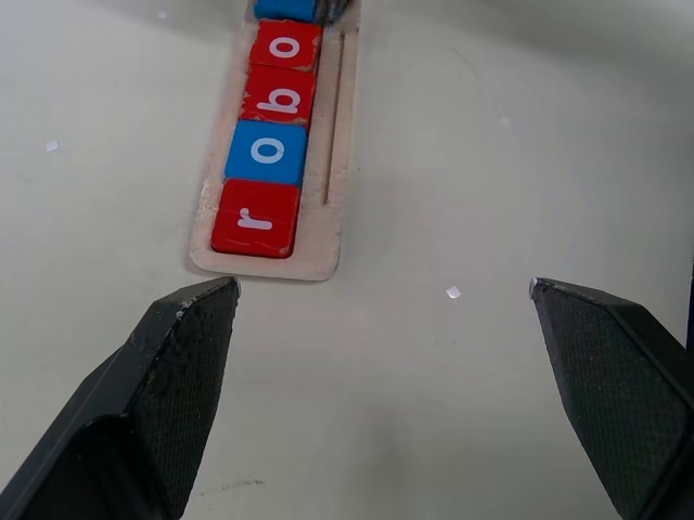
Depth of the spot at pixel 452,213 from the viewer? Use a full sentence. -> Relative to the camera, the spot at pixel 452,213 sits at a depth of 190 mm.
Find a wooden tray. Give the pixel, then the depth in millimeters. Not visible? Then just say 'none'. -> 326,233, 181 mm
